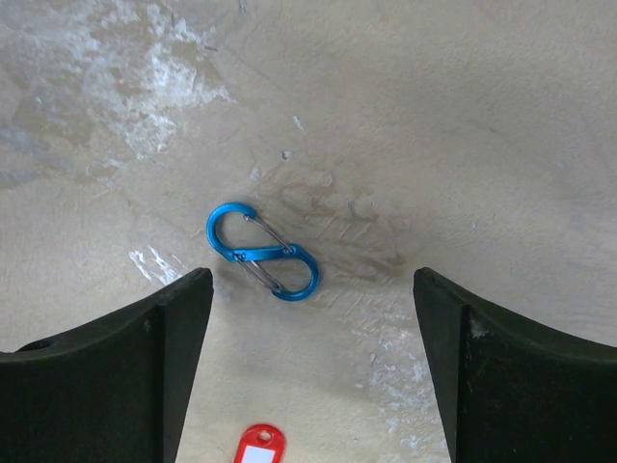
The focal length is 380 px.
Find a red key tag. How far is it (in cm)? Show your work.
Location: (262, 441)
Edge pixels: (239, 443), (284, 443)
Apparent span = 284 - 239 = 45 px
Real span ≈ 2.2 cm
Distance = focal length · real span / apparent span = 380 · 2.2 / 45 = 18.6 cm
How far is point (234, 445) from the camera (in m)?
0.186
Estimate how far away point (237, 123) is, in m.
0.144
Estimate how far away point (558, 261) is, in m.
0.160
